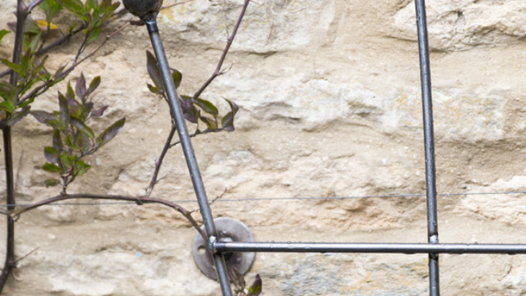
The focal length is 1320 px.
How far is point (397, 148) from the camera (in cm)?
108.4
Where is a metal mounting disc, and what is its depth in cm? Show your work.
Location: (222, 235)
Edge pixels: (196, 261), (253, 239)
Size in the image = √((253 - 196)² + (261 - 239)²) = 61 px
Physical size ≈ 5.0 cm
Depth = focal length · physical size / size in the image = 1320 · 5.0 / 61 = 108.2 cm
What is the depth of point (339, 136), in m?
1.085
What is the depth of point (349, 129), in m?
1.085
